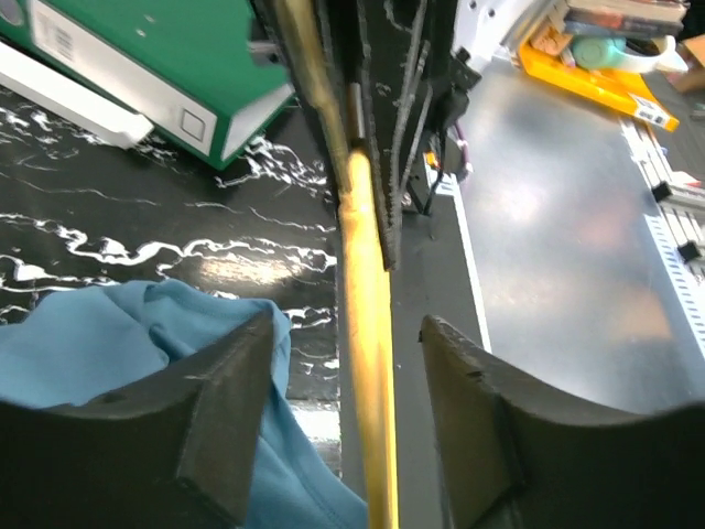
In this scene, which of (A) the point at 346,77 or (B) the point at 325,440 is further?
(B) the point at 325,440

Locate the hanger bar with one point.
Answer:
[369,364]

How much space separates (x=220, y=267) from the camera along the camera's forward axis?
1.276ft

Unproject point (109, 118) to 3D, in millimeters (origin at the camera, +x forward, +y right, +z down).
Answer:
(395, -227, -139)

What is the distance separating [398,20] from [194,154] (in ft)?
1.16

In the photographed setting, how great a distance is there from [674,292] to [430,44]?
0.63 m

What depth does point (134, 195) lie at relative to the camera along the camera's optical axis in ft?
1.28

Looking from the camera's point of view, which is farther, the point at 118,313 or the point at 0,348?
the point at 118,313

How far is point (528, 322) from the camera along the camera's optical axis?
0.48 meters

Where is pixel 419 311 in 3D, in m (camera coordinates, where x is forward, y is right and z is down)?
(0.436, 0.066, 0.043)

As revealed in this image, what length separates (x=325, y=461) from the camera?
34.5 cm

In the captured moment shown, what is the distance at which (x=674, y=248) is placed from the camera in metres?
0.64

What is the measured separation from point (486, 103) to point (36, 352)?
0.63m

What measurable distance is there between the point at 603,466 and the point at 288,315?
13.90 inches

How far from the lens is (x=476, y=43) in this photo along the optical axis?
38.6 centimetres

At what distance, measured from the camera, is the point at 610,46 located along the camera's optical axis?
755mm

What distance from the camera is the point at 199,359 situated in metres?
0.10

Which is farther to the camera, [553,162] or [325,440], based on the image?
[553,162]
